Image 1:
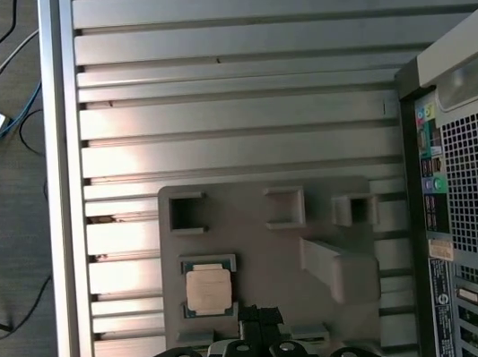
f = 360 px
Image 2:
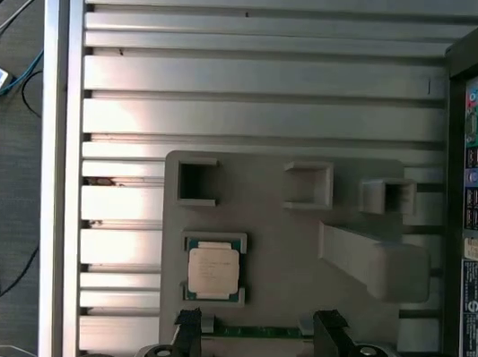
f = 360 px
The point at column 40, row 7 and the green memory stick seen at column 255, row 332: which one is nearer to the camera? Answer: the green memory stick seen at column 255, row 332
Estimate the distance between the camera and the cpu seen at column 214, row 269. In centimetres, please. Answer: 30.0 cm
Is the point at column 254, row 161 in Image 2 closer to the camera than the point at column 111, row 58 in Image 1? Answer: yes
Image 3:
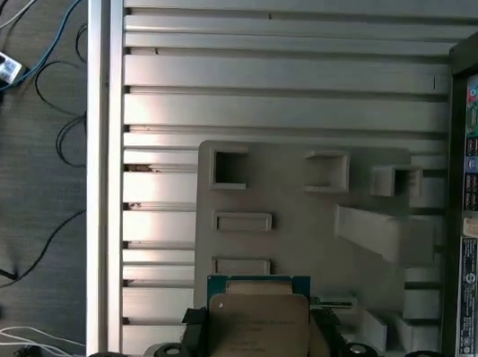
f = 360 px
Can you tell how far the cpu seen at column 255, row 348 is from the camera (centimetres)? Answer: 14.4 cm
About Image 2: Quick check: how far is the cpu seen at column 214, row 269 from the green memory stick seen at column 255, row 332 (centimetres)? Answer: 6.6 cm
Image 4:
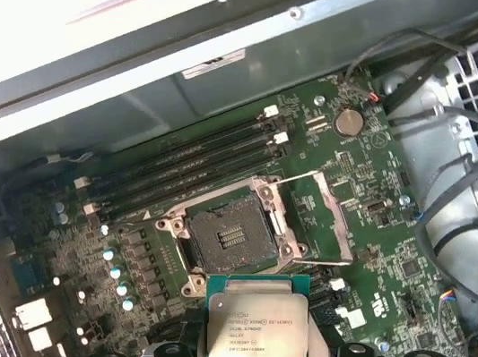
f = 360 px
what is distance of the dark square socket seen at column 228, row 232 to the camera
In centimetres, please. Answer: 27.3 cm
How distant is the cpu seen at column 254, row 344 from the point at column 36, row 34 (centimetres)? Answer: 29.5 cm
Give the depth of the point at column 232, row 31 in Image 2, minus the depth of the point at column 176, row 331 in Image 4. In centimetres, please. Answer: 5.7 cm
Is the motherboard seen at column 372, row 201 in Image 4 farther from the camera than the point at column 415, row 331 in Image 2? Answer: no
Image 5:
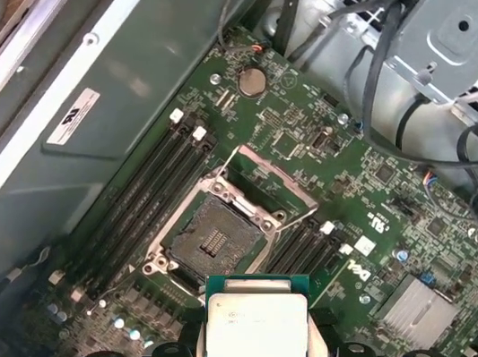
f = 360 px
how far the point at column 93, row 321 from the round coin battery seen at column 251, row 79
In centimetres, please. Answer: 22.4 cm
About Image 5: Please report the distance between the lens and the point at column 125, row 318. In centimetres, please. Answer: 27.3 cm
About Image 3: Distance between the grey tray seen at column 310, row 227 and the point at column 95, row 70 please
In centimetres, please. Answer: 26.6 cm
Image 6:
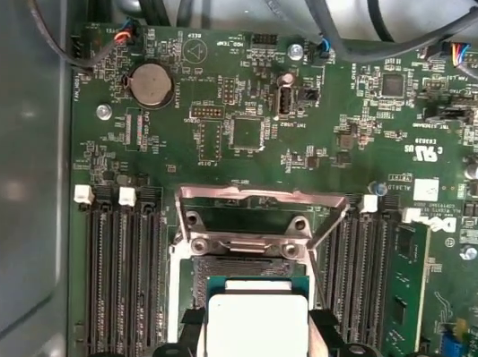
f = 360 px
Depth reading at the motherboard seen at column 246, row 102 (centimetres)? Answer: 18.3 cm
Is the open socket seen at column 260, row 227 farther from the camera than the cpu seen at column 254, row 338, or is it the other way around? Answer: the open socket
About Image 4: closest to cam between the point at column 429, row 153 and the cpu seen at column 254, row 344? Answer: the cpu seen at column 254, row 344
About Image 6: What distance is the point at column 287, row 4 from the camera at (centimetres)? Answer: 19.5 cm
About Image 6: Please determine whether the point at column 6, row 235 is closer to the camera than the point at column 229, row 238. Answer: yes
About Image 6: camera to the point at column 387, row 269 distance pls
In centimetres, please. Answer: 18.5 cm
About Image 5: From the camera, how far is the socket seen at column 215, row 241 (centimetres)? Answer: 27.2 cm
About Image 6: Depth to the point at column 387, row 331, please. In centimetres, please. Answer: 18.3 cm
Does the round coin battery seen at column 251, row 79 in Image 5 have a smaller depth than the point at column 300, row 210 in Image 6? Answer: no
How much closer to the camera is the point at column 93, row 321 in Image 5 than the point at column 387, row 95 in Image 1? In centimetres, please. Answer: 10.4 cm
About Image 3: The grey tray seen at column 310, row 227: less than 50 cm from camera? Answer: yes
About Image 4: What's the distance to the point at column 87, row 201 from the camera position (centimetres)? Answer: 26.1 cm
